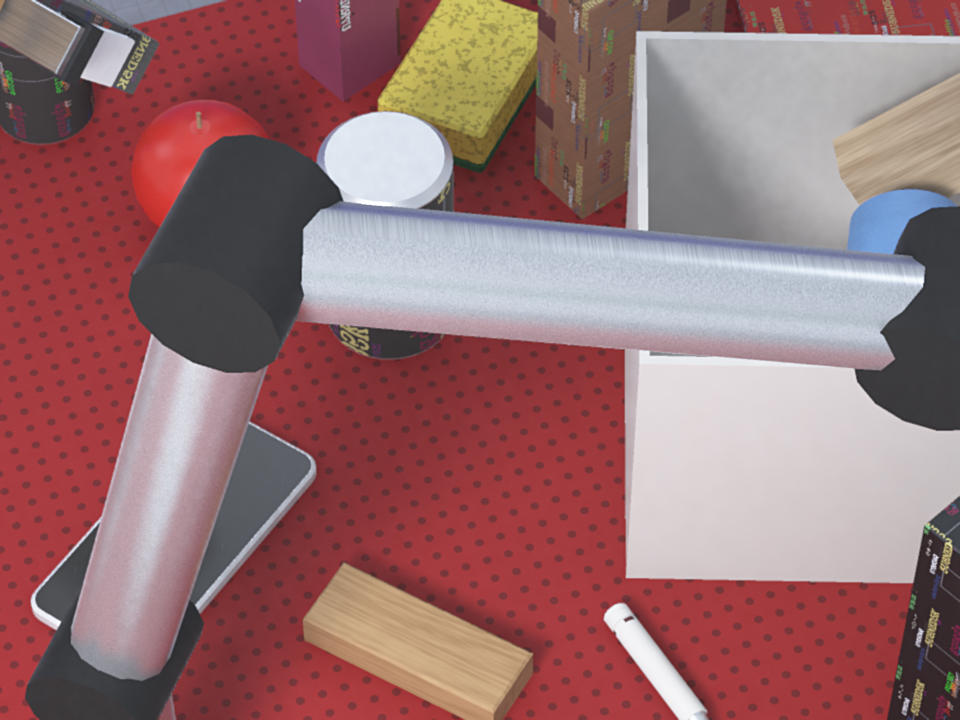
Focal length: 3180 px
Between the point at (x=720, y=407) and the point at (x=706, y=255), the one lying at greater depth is the point at (x=720, y=407).
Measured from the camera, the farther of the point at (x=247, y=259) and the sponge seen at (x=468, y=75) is the sponge seen at (x=468, y=75).
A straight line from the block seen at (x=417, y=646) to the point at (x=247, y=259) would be 0.49 m long.
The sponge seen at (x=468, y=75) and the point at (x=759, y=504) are 0.33 m apart.
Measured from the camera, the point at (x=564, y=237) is 1.08 m away.
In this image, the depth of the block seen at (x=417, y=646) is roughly 1.49 m.
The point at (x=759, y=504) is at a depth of 1.48 m.
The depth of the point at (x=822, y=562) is 1.52 m.
